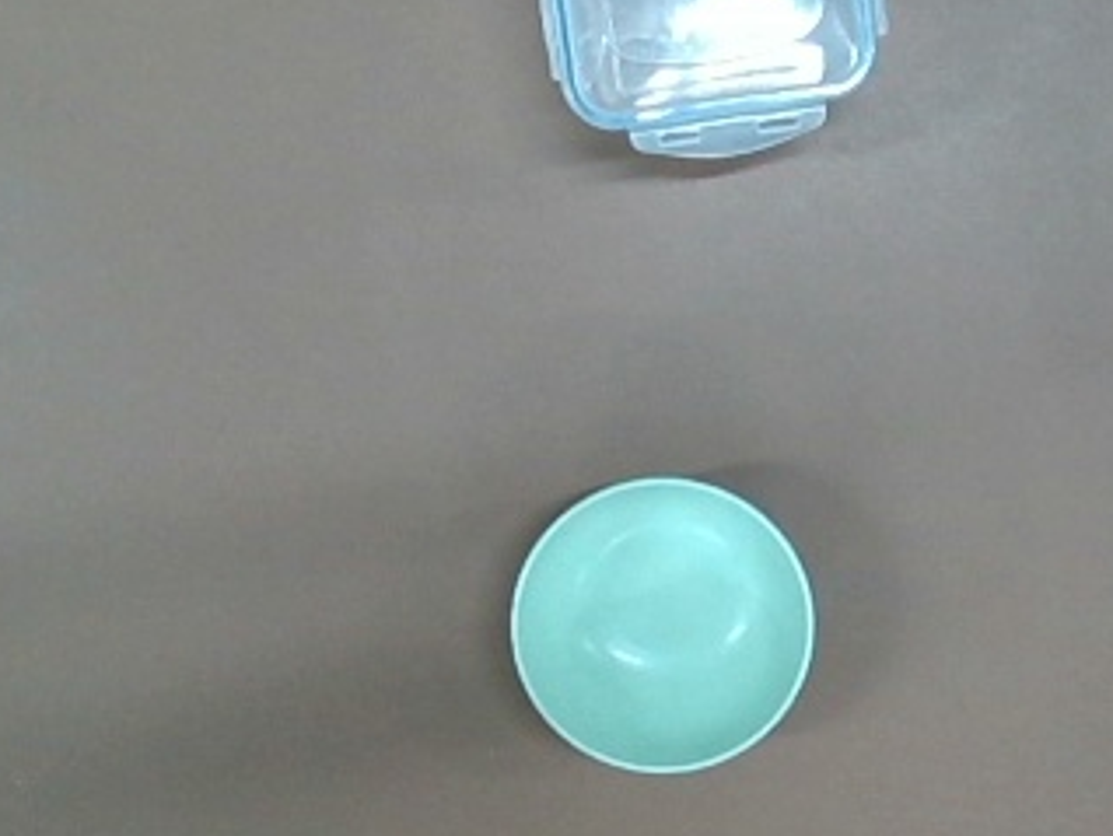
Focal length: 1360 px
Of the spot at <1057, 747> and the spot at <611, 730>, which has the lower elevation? the spot at <1057, 747>
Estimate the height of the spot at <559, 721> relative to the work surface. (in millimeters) 32 millimeters
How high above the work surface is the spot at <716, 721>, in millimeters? 19 millimeters
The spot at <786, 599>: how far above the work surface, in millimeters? 16 millimeters
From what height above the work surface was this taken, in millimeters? 634 millimeters
